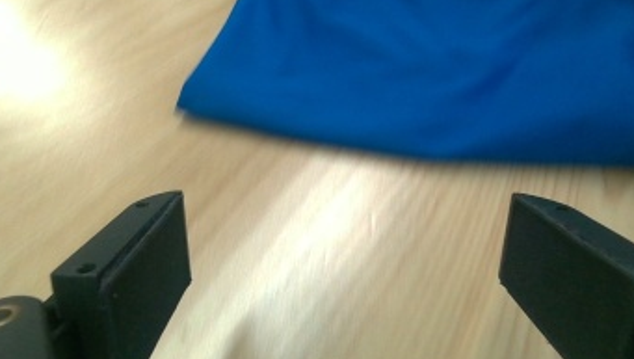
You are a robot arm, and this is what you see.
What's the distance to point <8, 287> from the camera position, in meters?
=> about 0.142 meters
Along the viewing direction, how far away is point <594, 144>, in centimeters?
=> about 17.0 centimeters
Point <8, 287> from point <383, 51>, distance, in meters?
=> about 0.192 meters
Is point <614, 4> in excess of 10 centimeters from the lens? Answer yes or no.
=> yes
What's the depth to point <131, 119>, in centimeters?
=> about 18.6 centimeters
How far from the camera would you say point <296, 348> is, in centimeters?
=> about 13.1 centimeters
